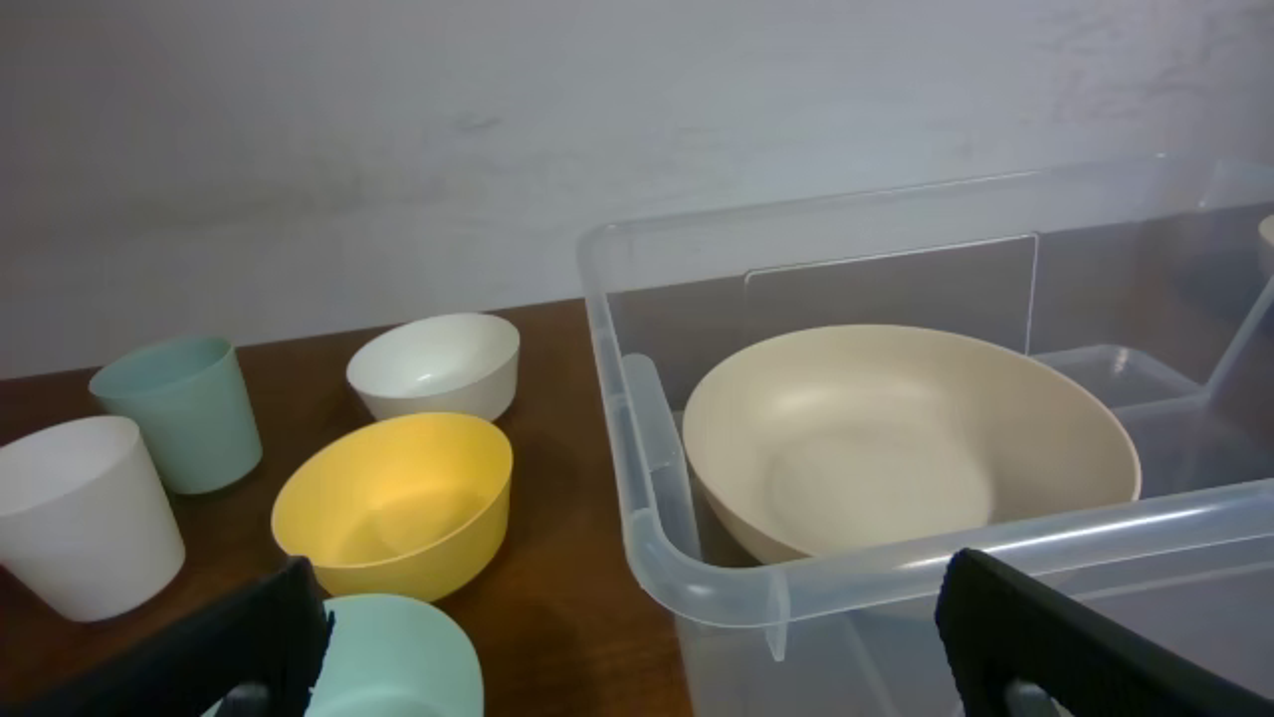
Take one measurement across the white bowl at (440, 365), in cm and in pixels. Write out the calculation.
True size ≈ 12.0 cm
Opposite edges: (349, 366), (516, 366)
Size in the image = 516 − 349 = 167 px
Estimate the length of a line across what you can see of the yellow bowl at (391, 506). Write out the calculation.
True size ≈ 11.2 cm
Opposite edges: (275, 507), (506, 507)
Size in the image = 506 − 275 = 231 px
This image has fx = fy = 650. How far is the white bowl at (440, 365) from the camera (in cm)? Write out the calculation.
Depth = focal length × true size ÷ size in the image = 650 × 12.0 ÷ 167 = 46.7 cm
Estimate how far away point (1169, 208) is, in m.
0.396
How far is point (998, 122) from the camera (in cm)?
62.0
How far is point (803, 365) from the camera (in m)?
0.388
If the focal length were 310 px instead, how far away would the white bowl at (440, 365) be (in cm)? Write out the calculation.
Depth = focal length × true size ÷ size in the image = 310 × 12.0 ÷ 167 = 22.3 cm
